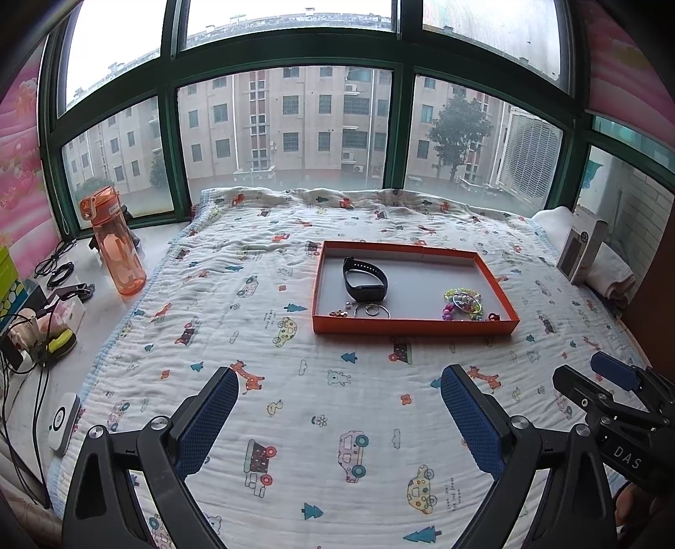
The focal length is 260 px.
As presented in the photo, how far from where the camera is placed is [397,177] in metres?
0.616

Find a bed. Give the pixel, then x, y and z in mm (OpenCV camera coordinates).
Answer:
(338, 422), at (0, 129, 239)

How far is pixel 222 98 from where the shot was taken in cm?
47.7

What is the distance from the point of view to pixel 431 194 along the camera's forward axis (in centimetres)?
67.7

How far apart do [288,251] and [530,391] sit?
0.461 m

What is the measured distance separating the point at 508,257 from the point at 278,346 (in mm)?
529

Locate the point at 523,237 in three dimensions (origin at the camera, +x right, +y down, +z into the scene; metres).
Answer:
(0.525, -0.158, 0.588)

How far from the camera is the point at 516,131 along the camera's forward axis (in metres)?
0.526

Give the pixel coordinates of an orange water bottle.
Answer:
(115, 242)

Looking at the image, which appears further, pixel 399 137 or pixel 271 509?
pixel 399 137

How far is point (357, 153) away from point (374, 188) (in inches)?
4.35

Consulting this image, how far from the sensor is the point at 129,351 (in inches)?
11.18

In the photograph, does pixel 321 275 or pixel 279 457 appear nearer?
pixel 279 457

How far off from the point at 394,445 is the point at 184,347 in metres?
0.284

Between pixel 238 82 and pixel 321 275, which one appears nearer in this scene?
pixel 321 275

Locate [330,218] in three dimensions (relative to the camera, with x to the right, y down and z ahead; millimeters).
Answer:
(-17, -174, 584)

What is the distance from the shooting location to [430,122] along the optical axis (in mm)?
542

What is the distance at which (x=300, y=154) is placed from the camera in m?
0.603

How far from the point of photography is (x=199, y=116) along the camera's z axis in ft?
1.635
